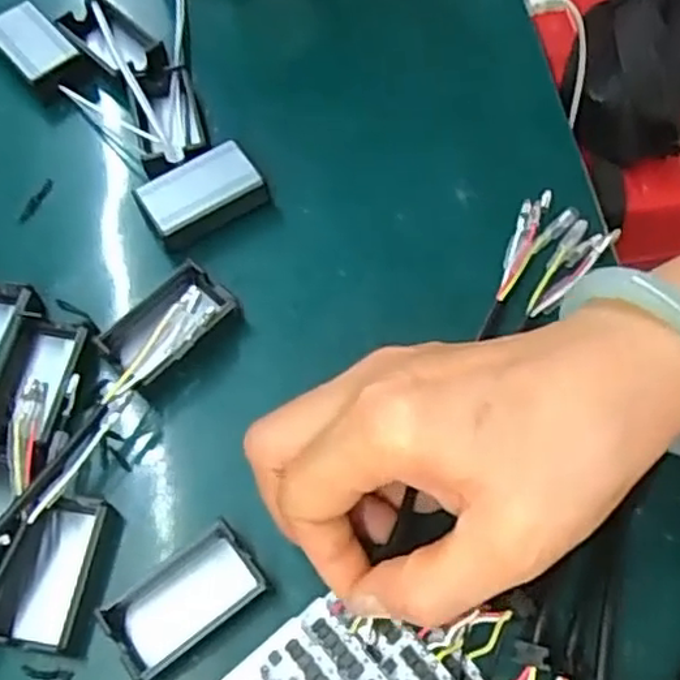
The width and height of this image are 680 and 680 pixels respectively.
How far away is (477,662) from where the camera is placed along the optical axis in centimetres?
26.3

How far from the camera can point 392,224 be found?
13.60 inches

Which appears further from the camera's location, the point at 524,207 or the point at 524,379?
the point at 524,207

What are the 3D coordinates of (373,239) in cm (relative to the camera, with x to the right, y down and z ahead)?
(1.4, -4.3, 34.3)

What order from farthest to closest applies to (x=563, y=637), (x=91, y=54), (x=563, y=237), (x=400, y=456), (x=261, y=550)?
(x=91, y=54) > (x=563, y=237) > (x=261, y=550) > (x=563, y=637) > (x=400, y=456)

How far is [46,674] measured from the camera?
0.269m

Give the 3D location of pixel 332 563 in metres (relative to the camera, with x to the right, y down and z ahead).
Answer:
(-0.002, 0.069, 0.249)

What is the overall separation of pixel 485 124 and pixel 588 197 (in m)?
0.069

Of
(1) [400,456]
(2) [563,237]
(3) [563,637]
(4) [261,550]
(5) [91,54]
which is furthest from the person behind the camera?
(5) [91,54]

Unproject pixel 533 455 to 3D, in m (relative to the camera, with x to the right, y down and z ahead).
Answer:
(0.052, 0.031, 0.217)

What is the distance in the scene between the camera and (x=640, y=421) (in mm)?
223

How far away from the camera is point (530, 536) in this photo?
21.9cm

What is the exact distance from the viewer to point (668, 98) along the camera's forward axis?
60.9 cm

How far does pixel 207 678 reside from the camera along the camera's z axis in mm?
269

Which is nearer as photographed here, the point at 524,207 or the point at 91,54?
the point at 524,207

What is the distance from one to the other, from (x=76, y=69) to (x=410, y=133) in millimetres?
163

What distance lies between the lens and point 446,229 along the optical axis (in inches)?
13.48

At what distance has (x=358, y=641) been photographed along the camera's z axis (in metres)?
0.256

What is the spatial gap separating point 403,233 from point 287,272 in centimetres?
5.2

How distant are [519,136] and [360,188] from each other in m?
0.082

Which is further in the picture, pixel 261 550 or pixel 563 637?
pixel 261 550

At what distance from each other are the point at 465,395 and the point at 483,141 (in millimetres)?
192

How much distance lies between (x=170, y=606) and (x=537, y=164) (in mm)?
240
